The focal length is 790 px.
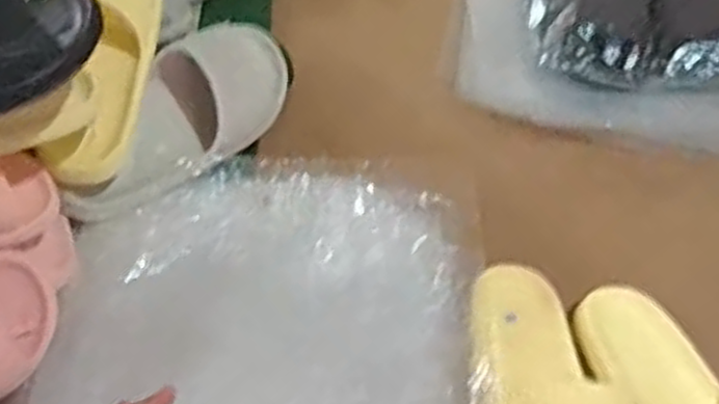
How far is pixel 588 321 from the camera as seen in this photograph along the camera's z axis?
68.5cm

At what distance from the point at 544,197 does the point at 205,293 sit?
14.50 inches

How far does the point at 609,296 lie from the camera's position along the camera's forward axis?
27.27 inches

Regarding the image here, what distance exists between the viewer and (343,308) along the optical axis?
0.64m

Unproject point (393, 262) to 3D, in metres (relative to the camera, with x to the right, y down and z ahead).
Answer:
(0.027, 0.051, 0.671)

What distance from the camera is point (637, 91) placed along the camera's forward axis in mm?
850

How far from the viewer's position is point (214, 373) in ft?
1.93

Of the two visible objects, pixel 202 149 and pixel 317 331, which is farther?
pixel 202 149

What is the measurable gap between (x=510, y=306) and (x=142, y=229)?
1.010ft

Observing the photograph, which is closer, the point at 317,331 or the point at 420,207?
the point at 317,331

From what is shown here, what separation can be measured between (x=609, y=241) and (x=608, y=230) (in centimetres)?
1.2

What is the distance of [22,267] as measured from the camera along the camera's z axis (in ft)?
1.81

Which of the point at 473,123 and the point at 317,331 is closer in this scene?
the point at 317,331

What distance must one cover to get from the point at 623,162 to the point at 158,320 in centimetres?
49.2

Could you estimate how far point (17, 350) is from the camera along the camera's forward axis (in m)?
0.56

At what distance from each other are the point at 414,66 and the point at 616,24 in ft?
0.66

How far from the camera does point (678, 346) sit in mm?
657

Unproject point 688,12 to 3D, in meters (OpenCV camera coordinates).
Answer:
(0.329, -0.190, 0.871)

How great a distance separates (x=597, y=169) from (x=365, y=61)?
0.867 ft

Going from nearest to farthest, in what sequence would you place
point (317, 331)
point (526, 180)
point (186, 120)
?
point (317, 331), point (186, 120), point (526, 180)

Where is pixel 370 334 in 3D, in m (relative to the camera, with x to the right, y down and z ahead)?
(0.008, 0.105, 0.629)

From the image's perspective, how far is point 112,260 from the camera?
0.63m

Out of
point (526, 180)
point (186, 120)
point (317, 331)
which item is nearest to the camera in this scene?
point (317, 331)
